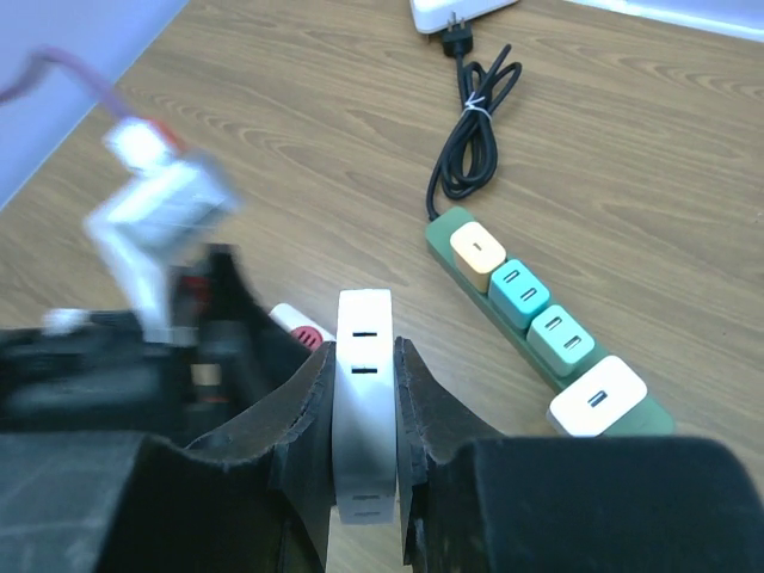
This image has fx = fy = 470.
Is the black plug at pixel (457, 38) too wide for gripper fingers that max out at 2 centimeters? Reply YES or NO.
YES
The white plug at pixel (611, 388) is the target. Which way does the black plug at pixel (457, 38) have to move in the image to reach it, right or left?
Right
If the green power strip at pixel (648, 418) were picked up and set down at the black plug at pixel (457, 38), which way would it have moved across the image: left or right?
Left
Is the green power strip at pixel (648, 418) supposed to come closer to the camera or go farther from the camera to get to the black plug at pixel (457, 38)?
Farther
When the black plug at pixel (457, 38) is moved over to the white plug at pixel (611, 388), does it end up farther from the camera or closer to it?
Closer
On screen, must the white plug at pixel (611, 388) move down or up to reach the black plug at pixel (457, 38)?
Up
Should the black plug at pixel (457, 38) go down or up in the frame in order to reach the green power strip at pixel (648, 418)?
Down
